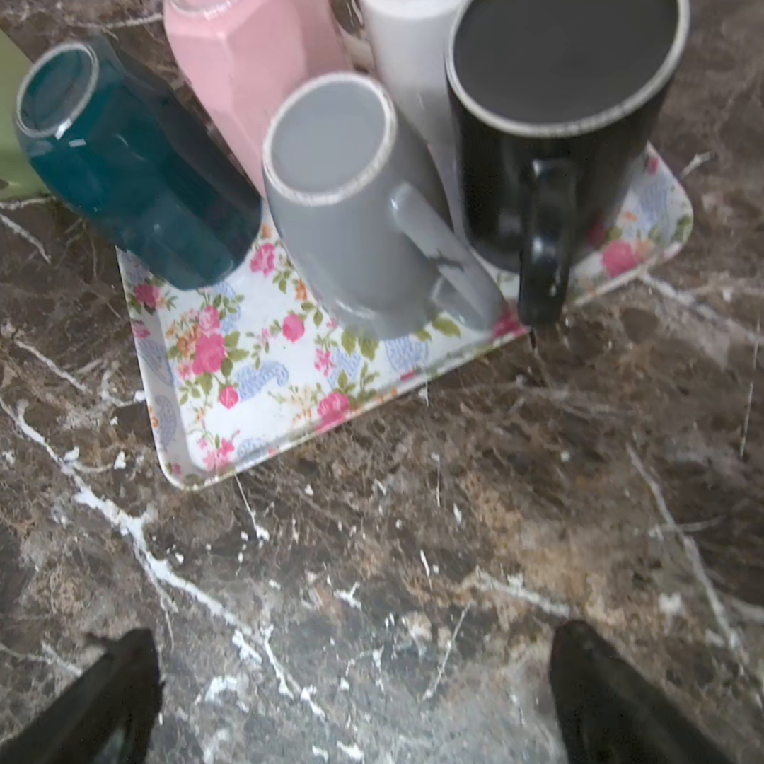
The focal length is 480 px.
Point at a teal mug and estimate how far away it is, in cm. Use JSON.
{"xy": [120, 151], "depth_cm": 21.5}
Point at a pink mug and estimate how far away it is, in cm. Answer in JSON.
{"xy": [252, 30], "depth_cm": 19.6}
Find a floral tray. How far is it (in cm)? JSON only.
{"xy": [257, 375], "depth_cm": 27.8}
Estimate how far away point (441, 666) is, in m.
0.218
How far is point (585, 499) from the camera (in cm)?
21.7
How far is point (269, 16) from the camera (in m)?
0.196
